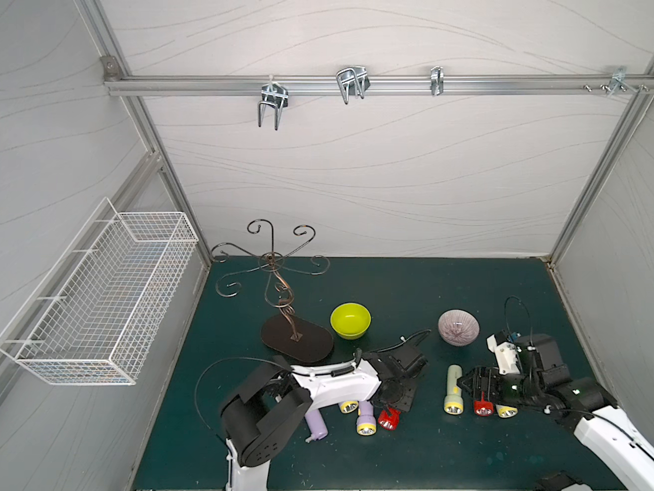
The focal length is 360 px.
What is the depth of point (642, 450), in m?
0.479
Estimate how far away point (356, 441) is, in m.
0.856
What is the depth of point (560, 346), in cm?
61.2
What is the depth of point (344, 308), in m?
1.049
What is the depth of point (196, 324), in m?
1.071
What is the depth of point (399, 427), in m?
0.845
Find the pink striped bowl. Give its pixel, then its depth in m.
(459, 328), 1.046 m
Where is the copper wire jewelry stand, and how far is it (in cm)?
(278, 333), 101.9 cm
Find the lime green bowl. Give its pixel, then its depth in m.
(351, 320), 1.052 m
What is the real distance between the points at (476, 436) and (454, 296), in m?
0.435
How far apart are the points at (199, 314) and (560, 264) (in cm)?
119.5
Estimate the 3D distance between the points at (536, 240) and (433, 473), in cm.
81.7
